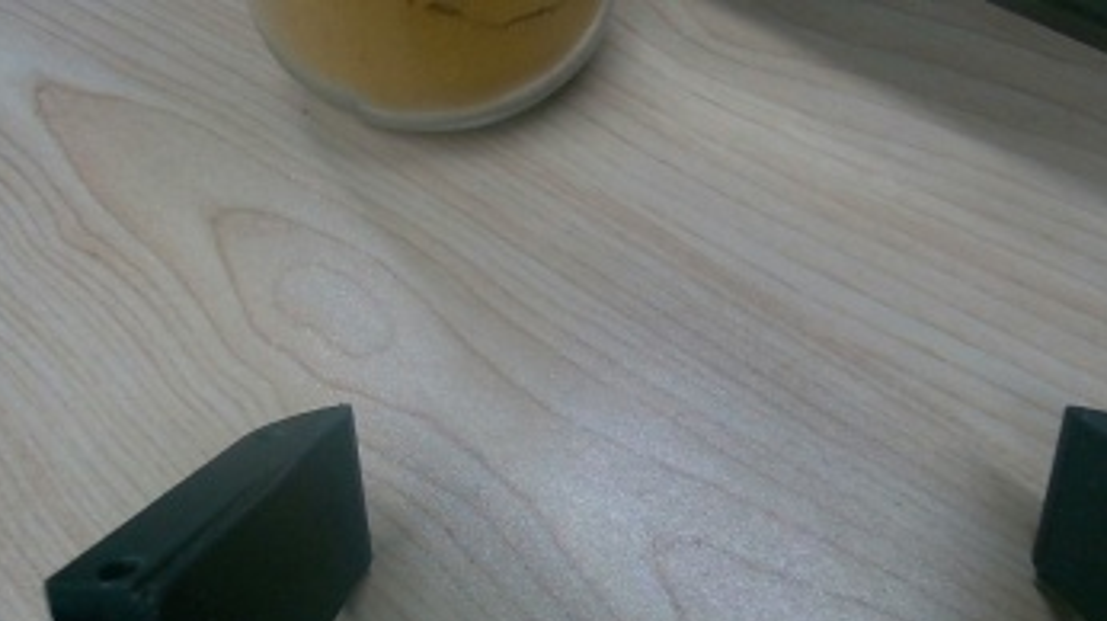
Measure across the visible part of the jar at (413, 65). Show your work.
True span: about 4.9 cm
Opposite edges: (283, 65), (580, 65)
Span in the image = 580 - 283 = 297 px
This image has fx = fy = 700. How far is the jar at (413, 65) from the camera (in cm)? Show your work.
Depth = focal length * true span / span in the image = 700 * 4.9 / 297 = 11.5 cm
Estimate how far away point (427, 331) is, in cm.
10.9
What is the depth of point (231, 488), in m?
0.064
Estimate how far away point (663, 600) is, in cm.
9.0
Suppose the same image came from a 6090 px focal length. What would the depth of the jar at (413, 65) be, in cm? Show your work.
Depth = focal length * true span / span in the image = 6090 * 4.9 / 297 = 100.5 cm
